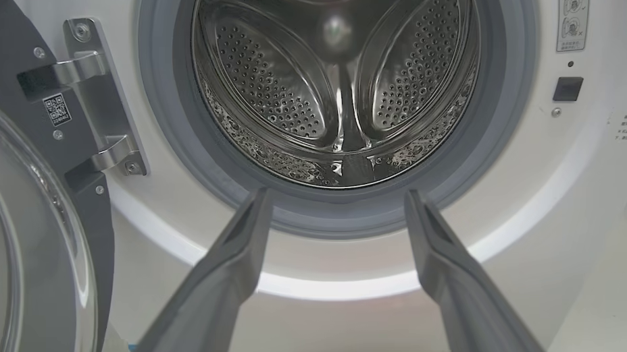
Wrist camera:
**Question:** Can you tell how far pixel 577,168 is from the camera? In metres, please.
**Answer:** 0.272

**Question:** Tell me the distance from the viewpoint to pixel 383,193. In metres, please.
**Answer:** 0.337

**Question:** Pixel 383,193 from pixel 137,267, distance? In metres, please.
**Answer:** 0.262

